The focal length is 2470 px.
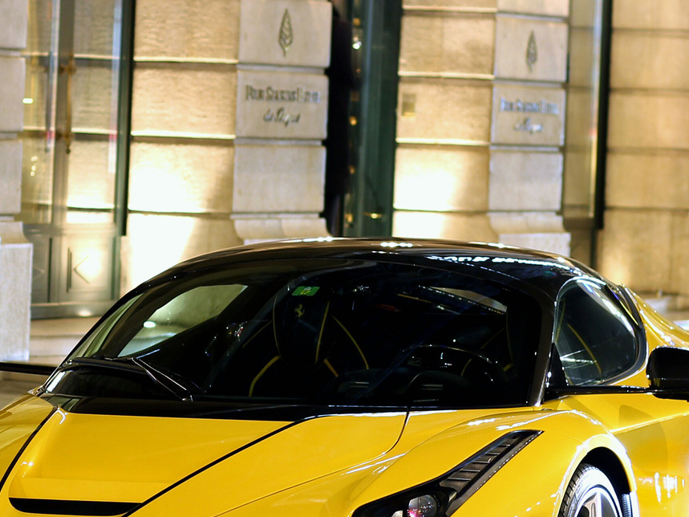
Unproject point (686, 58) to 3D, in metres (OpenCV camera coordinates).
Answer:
(3.02, -1.77, 22.09)

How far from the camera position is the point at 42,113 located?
1691 cm

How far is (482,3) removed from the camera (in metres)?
19.6

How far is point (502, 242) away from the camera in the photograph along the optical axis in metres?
20.1

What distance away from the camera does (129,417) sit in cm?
664

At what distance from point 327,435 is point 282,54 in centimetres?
1125

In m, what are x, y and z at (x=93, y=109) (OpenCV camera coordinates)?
(-1.75, -1.04, 17.24)

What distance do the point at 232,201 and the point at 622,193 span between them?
20.3 feet

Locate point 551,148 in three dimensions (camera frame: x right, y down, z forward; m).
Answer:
(1.70, -0.90, 20.44)

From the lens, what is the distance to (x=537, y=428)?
6512 mm

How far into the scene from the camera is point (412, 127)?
19.9 meters

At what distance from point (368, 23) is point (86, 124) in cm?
349

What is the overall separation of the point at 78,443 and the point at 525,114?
45.6 ft

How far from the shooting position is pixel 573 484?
646 centimetres

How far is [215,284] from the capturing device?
24.4 feet

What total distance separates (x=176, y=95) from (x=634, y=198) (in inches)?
250

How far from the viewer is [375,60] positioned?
19961 mm
